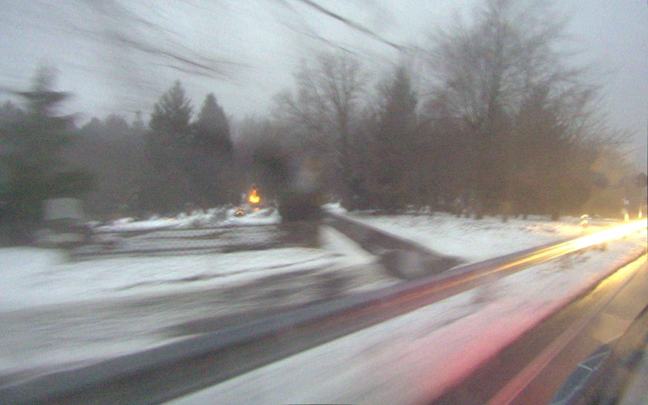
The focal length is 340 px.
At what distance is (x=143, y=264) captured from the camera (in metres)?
10.5

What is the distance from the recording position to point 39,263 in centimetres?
1097

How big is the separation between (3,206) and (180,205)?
1629 inches

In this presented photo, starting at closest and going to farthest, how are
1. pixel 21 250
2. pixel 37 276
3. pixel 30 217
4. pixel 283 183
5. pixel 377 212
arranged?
pixel 37 276 < pixel 21 250 < pixel 30 217 < pixel 377 212 < pixel 283 183

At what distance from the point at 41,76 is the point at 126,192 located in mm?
52219

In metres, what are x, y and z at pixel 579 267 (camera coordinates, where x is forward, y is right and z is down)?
(7.04, 5.47, 1.40)

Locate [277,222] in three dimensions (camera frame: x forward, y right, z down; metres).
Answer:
(11.90, -1.48, 0.83)

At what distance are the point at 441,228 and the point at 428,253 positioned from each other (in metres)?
6.68

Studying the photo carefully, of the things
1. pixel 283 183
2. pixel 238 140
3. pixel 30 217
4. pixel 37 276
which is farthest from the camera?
pixel 283 183

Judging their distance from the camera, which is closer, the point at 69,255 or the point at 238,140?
the point at 238,140

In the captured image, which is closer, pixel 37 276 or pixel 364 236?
pixel 37 276

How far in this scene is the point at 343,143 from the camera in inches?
1455

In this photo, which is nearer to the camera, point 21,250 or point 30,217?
point 21,250

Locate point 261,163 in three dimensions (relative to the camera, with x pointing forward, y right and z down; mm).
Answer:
(72840, -12660, -7412)

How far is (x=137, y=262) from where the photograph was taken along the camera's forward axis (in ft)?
34.8

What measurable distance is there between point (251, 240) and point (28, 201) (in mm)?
11327

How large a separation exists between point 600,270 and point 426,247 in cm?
668

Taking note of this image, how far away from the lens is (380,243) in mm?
14219

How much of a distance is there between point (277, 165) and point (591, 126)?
180ft

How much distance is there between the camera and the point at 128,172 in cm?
4458

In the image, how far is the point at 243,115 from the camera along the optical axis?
507 cm

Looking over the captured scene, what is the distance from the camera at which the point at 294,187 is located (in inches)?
582

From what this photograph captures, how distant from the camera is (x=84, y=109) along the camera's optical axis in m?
4.58
